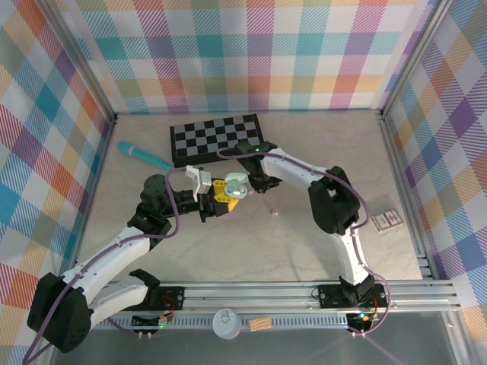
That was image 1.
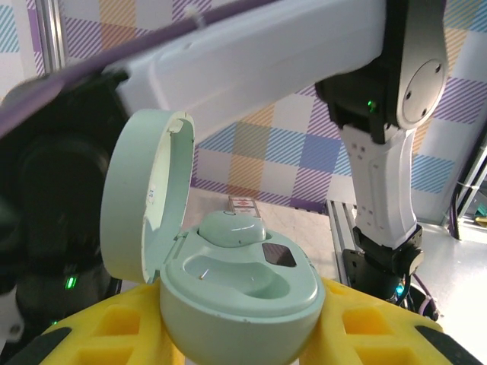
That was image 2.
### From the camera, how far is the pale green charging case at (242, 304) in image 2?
That's 2.3 inches.

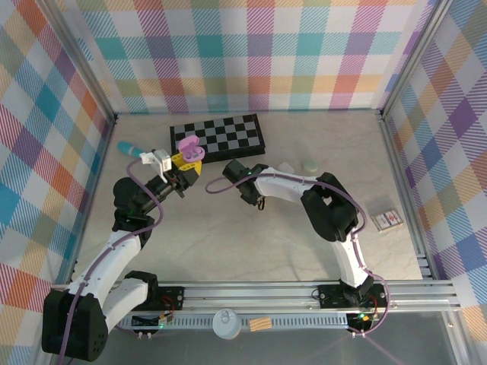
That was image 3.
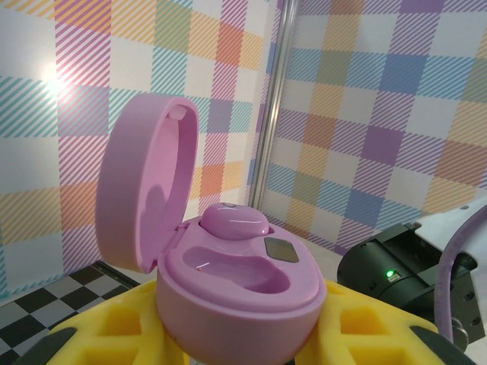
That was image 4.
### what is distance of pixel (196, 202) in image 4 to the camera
Depth: 31.9 inches.

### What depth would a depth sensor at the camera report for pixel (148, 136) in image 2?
Roughly 2.6 inches.

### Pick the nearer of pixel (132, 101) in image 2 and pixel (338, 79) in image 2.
Going with pixel (132, 101) in image 2.

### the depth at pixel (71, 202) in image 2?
Estimated at 5.1 inches.

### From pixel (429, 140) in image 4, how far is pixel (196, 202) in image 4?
Just about 23.4 inches.

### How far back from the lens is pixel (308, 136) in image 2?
28.7 inches, roughly.

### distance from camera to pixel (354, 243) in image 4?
33.1 inches, roughly.

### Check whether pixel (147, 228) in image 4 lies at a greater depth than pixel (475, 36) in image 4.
no

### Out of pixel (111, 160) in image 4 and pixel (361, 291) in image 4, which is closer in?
Should be pixel (111, 160) in image 4.

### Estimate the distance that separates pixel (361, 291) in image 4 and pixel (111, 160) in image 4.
Just about 7.9 inches.

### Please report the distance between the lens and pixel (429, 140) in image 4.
It's 27.5 inches away.

